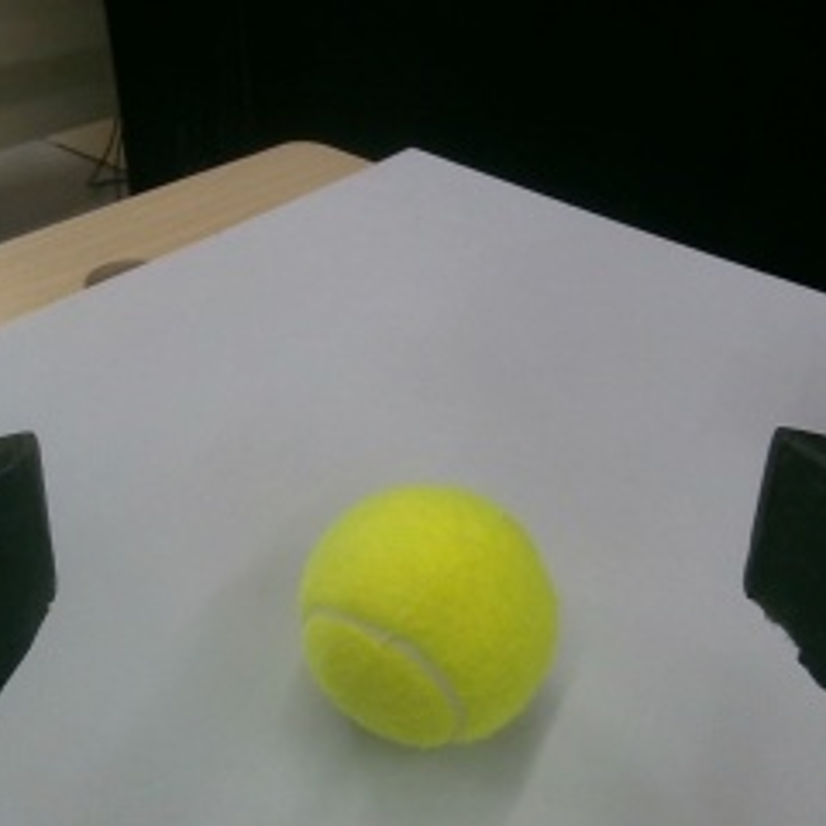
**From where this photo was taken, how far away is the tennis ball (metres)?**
The tennis ball sits about 0.171 metres away.

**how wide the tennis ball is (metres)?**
Around 0.063 metres, I'd say.

